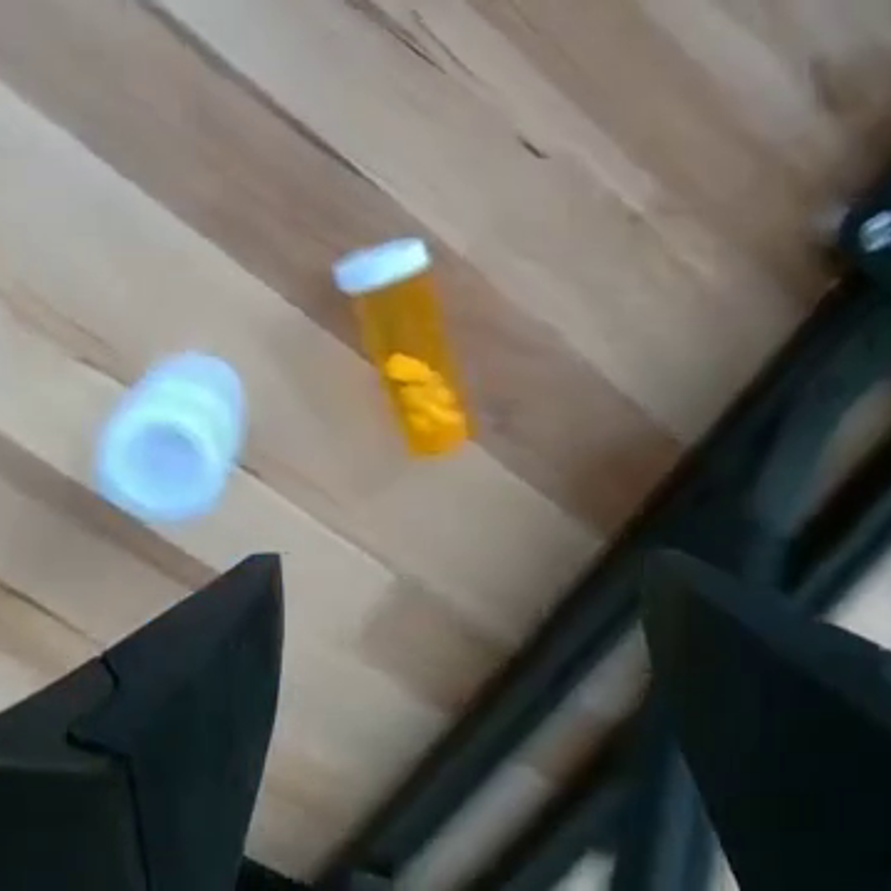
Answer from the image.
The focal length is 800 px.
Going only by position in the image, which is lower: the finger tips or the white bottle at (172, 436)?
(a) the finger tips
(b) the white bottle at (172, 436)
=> a
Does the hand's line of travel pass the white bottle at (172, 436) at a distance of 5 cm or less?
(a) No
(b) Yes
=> a
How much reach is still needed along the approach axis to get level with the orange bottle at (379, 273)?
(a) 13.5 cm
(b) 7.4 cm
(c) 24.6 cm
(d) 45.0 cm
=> a
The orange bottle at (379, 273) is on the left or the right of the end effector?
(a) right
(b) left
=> b
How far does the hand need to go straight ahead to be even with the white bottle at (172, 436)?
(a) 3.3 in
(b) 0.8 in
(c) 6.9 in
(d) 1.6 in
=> a
